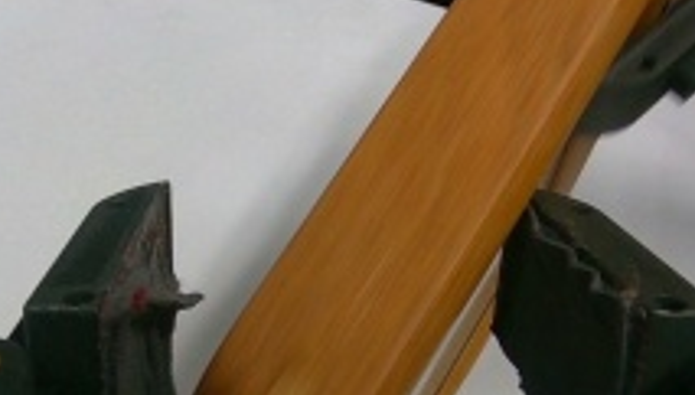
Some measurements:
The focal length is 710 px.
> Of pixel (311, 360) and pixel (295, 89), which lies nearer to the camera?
pixel (311, 360)
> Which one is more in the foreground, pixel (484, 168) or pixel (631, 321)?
pixel (631, 321)
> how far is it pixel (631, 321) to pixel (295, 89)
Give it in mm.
314 mm
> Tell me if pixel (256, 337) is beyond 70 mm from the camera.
yes
